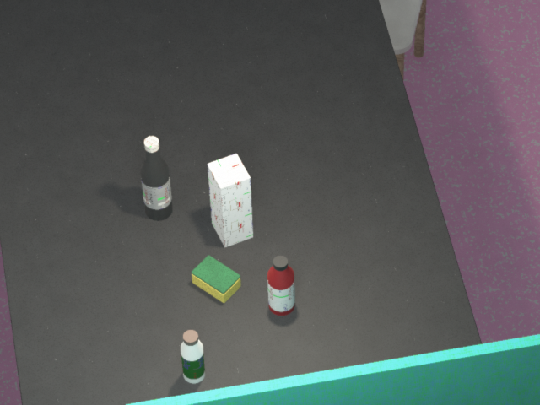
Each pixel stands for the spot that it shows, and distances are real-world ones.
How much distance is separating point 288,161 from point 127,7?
23.58 inches

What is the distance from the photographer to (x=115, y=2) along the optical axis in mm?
4848

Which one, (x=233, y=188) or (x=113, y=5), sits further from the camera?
(x=113, y=5)

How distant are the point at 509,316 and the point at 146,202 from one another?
1.328 meters

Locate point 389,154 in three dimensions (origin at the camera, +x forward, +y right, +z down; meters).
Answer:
(4.549, 0.262, -0.105)

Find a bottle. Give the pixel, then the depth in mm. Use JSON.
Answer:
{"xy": [192, 358], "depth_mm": 4125}

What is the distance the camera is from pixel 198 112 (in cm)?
463.7

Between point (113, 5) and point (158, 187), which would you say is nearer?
point (158, 187)

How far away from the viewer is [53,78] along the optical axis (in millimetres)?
4710

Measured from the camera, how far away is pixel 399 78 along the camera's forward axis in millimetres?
4685

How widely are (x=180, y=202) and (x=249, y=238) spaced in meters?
0.180

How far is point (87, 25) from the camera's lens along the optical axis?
4.806 m

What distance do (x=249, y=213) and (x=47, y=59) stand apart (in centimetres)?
70.4

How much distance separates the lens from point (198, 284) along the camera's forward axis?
170.69 inches

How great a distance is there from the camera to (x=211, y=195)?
435.2cm

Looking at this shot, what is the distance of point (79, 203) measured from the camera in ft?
14.720

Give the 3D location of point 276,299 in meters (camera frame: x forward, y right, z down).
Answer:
(4.252, 0.013, 0.200)
